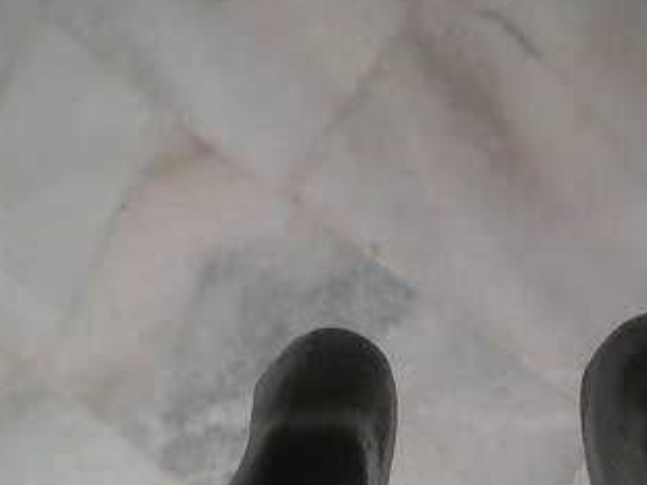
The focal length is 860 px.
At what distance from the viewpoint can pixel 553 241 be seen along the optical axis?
1.923 feet

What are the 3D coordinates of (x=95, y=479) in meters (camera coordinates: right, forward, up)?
(-0.177, 0.679, -0.187)

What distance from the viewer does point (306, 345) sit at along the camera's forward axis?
0.097 m

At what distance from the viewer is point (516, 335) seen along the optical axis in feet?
1.931

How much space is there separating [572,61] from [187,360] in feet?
1.168

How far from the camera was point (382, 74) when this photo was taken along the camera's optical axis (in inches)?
24.71

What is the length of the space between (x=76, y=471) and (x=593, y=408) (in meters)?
0.654

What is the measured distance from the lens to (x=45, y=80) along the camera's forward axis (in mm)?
706

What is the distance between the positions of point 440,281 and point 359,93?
0.485ft

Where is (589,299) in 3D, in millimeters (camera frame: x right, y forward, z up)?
(184, 576, -39)

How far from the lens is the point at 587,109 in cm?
58.6

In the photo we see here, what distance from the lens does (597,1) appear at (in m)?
0.588

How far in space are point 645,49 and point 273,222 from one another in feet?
0.952

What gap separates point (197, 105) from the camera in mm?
667

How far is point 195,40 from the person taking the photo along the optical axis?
2.196ft

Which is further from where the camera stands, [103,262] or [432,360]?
[103,262]

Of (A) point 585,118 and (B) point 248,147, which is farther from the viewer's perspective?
(B) point 248,147

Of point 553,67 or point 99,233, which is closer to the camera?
point 553,67

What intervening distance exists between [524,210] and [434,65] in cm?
12.1

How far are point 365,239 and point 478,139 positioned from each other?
108 millimetres

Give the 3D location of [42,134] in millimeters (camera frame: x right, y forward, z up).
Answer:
(-214, 704, 81)
